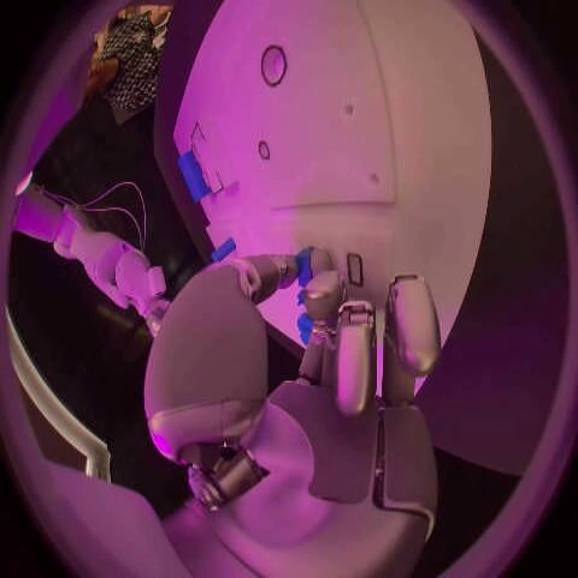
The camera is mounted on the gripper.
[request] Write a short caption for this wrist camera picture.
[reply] Robot hand reaching toward a pale panel
[request] What distance is the point @ (397, 134) from the camera at? A rough figure will do.
[reply] About 5 centimeters.
[request] Point (353, 295): more than 6 centimeters from the lens or not? (yes/no)
[reply] Yes.
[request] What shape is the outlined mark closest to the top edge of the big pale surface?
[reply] Round, slightly oval
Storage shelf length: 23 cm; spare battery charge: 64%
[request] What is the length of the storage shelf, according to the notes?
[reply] 23 cm
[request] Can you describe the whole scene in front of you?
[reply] A metallic robot hand with jointed fingers is in front of a large pale surface that has dark-outlined marks and some blue pieces on it. Another robotic hand or arm is visible on the left against a dark background, with thin wires beside it. Everything is tinted pink and purple, and the view is framed by a dark round border.
